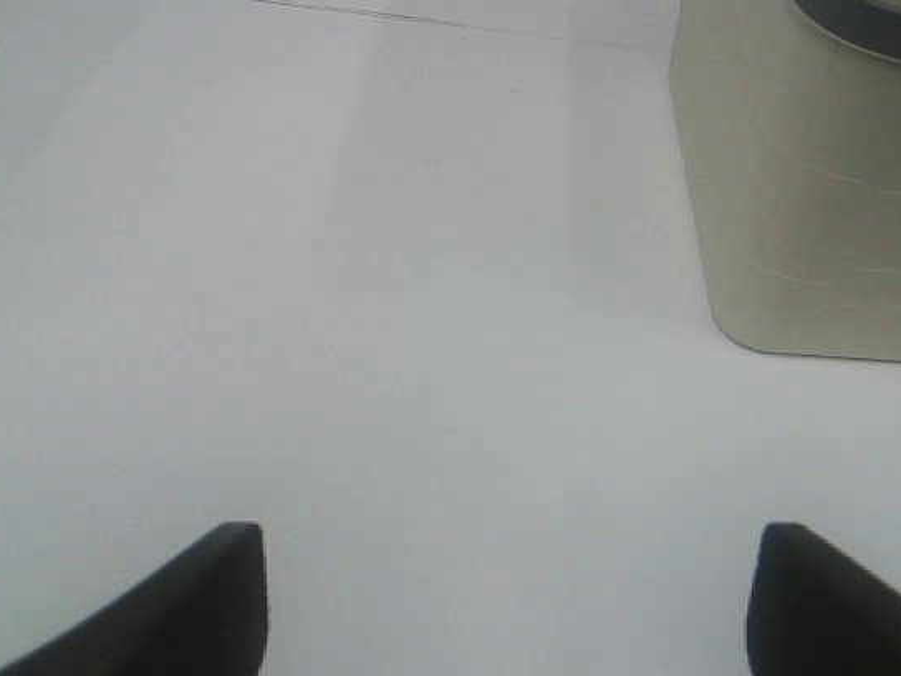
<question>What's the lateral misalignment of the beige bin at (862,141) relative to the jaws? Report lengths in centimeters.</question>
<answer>14.4 centimeters to the right</answer>
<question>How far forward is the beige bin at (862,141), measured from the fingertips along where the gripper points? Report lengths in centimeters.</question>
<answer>23.7 centimeters</answer>
